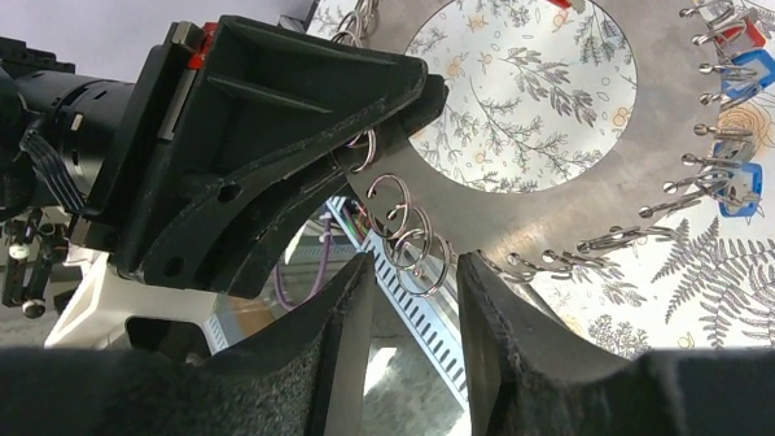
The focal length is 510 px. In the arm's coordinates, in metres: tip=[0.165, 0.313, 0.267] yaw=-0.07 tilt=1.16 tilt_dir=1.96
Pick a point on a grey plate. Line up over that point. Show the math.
Grey plate: at (572, 212)
Where the gripper would land: (702, 249)
Gap right in the picture ~ 0.026 m (as if seen from straight overhead; perspective puts the point's pixel left of the landing spot)
Gap up in the picture ~ 0.015 m
Picture right, in the arm's axes = (cos(yaw), sin(yaw)) = (cos(-0.07), sin(-0.07)) = (0.998, -0.070)
Picture up, in the arm's axes = (-sin(yaw), cos(yaw)) = (0.070, 0.998)
Move = gap right * picture right + gap up * picture up = 0.026 * (0.998, -0.070) + 0.015 * (0.070, 0.998) = (0.027, 0.013) m
Goal = tip + move = (0.165, 0.313) + (0.027, 0.013) = (0.192, 0.326) m
Length of the move = sqrt(0.027**2 + 0.013**2) = 0.030 m
Lined up already (within 0.02 m)? 0.030 >= 0.02, so no
